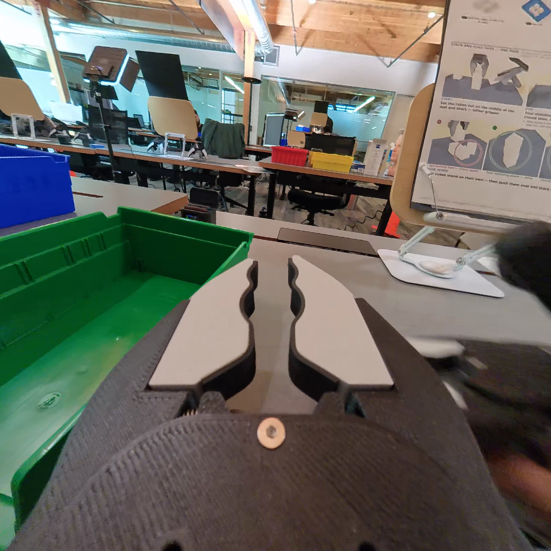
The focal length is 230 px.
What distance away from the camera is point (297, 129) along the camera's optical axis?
4.772 m

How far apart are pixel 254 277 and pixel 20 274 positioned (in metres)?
0.278

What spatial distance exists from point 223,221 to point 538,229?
62.0cm

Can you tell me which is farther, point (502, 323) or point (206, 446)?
point (502, 323)

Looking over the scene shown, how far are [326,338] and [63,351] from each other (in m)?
0.291

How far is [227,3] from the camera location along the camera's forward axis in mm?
4022

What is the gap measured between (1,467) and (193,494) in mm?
226

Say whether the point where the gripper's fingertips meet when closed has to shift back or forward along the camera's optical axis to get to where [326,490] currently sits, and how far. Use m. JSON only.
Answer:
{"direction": "back", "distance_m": 0.102}

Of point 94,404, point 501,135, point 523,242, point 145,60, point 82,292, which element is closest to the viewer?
point 94,404

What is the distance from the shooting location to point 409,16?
14.607 feet

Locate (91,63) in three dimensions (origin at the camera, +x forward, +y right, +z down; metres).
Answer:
(1.416, -1.124, -1.296)

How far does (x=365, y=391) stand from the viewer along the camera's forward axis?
0.203 feet

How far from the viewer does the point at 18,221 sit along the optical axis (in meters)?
0.386

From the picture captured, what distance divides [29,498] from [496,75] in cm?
68.4

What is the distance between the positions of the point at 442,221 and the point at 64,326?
0.562m

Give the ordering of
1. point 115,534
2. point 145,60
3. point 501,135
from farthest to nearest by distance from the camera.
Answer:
1. point 145,60
2. point 501,135
3. point 115,534

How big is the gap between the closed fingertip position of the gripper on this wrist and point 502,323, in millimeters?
459

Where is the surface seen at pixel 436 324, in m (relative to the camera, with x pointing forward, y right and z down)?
(0.361, 0.252, 0.076)

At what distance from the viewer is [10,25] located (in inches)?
184.21

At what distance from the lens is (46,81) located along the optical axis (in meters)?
4.999

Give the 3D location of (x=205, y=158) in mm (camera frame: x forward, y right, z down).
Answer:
(1911, -575, -969)

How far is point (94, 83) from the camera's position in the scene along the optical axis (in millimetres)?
1394

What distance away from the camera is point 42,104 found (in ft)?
16.246

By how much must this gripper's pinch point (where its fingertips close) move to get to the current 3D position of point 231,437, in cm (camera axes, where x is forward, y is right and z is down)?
(-9.5, -0.8, 4.4)

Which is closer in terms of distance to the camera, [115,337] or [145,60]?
[115,337]

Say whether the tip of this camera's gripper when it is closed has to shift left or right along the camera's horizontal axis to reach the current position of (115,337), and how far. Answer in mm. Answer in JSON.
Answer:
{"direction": "left", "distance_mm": 180}

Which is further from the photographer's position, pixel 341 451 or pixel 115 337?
pixel 115 337
